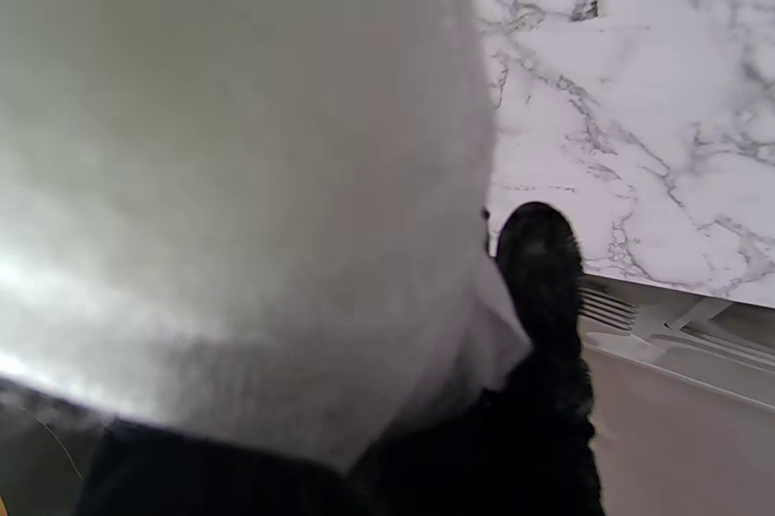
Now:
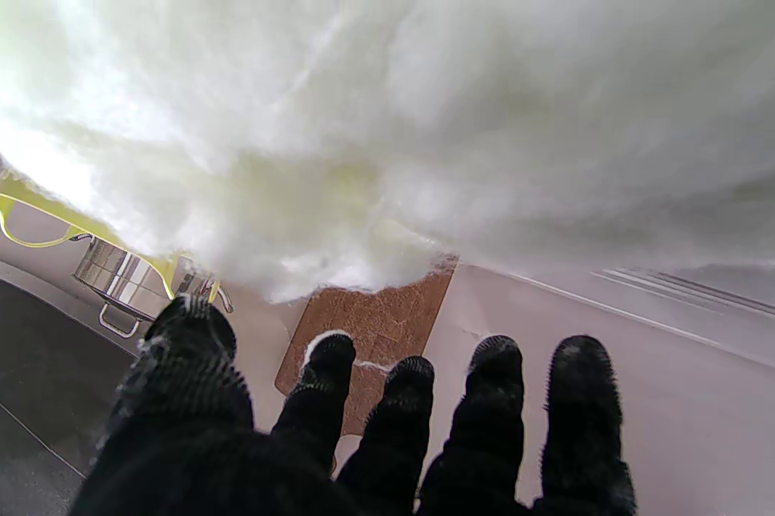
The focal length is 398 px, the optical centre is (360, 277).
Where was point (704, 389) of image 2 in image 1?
out of view
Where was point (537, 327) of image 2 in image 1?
[668, 426]
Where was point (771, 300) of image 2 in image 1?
out of view
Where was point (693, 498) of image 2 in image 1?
out of view
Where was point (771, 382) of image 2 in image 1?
out of view
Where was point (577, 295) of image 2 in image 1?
[718, 388]
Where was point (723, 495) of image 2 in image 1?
out of view
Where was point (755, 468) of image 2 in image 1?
out of view
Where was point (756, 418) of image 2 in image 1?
out of view
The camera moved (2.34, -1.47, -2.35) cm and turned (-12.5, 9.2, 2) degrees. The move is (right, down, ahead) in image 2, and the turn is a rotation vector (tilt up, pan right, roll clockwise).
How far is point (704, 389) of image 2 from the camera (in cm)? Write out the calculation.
In image 1: out of view, so can't triangulate
Estimated depth ~ 39.2 cm
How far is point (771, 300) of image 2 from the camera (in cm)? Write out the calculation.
In image 1: out of view, so can't triangulate
Estimated depth ~ 38.4 cm
